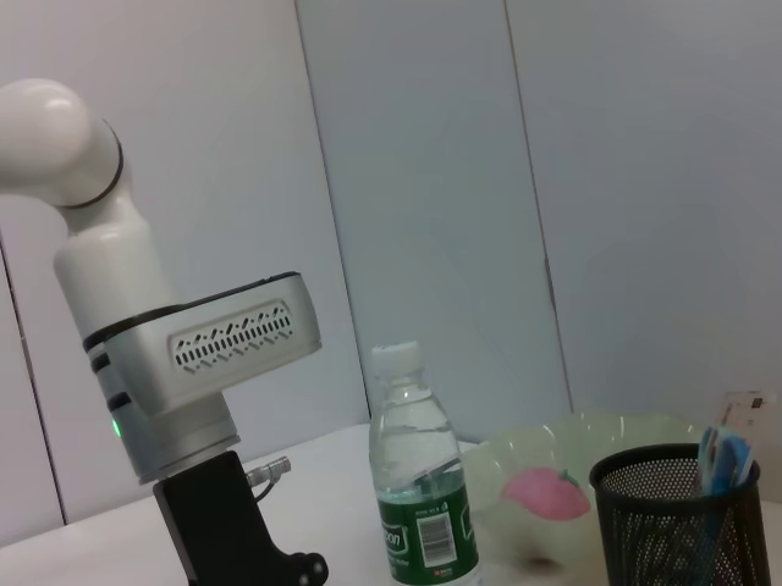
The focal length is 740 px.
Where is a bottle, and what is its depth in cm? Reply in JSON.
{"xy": [413, 446], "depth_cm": 46.7}
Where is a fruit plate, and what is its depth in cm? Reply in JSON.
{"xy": [528, 475], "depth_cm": 54.0}
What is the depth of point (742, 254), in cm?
53.9
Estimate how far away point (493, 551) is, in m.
0.543
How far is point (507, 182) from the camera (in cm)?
72.9
